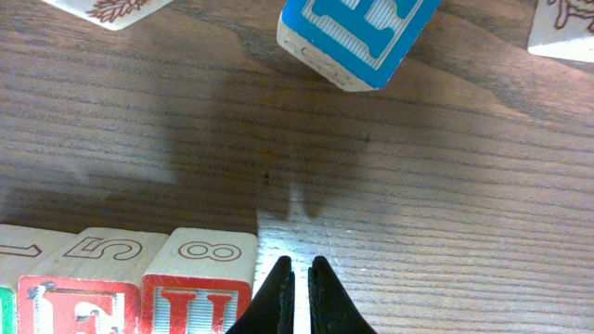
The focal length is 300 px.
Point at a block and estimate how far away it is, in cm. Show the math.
Position in the image: (199, 276)
Endpoints: (143, 280), (253, 283)
Apparent size = sqrt((253 - 143)**2 + (283 - 280)**2) = 110 px
Physical size ~ 2.9 cm
Distance = focal length * physical size / apparent size = 300 * 2.9 / 110 = 7.9 cm
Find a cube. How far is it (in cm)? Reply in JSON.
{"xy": [349, 36], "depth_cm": 7.1}
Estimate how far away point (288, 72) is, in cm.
10.0
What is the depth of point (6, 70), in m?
0.092
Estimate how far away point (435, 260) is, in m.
0.122
